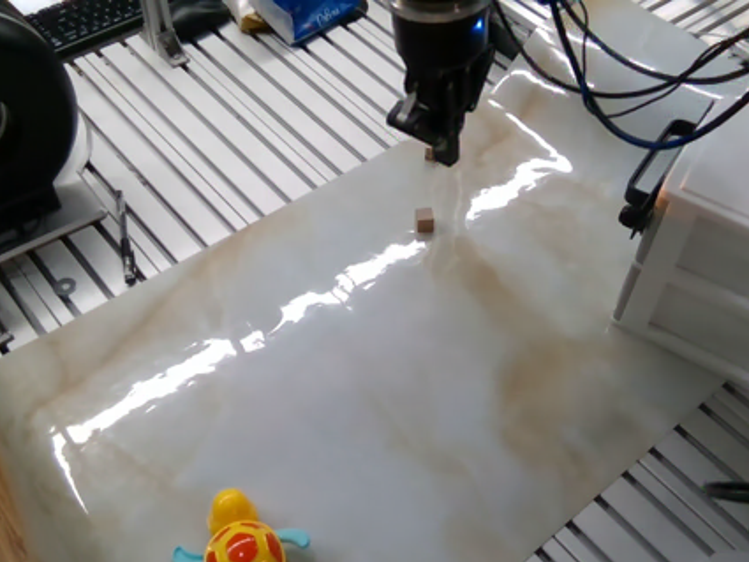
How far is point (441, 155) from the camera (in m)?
0.736
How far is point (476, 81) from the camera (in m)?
0.713
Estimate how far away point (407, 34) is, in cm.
62.0
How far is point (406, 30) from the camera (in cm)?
61.9
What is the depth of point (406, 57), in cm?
63.9
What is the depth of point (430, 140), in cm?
69.4
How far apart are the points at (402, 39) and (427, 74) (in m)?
0.034
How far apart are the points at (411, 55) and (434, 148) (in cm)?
11.7
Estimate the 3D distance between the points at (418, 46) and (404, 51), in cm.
1.8
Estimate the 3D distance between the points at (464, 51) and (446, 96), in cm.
4.9
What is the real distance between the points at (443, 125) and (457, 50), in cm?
9.0
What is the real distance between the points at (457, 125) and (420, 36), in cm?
11.9
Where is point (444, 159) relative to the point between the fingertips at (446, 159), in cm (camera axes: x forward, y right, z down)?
-1.6, -0.2, 0.3
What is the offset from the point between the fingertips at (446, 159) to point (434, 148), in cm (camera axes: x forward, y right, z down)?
-2.2, -1.2, -0.5
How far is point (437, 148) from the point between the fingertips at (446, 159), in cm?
2.7
